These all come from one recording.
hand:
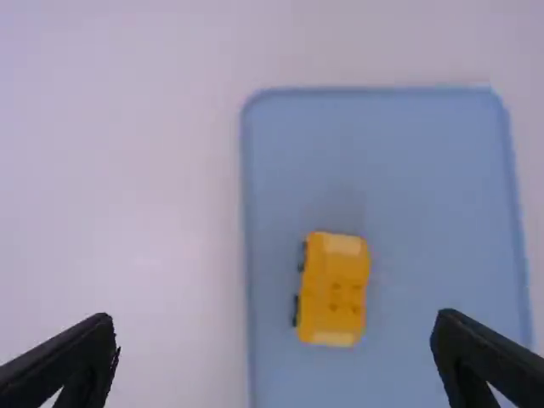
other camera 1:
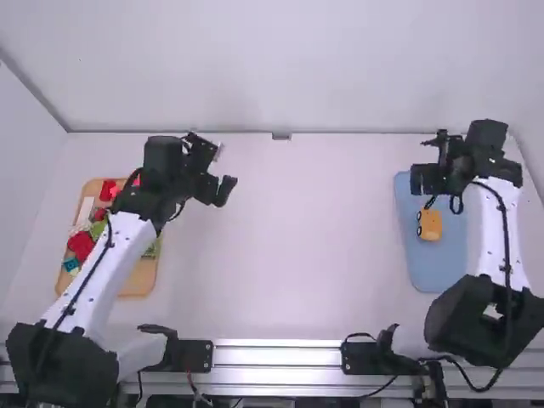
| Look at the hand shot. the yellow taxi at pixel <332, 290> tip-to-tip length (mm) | 93 |
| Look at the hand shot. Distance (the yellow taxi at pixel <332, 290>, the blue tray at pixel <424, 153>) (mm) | 177 |
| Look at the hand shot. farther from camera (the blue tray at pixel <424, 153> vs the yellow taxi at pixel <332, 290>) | blue tray |
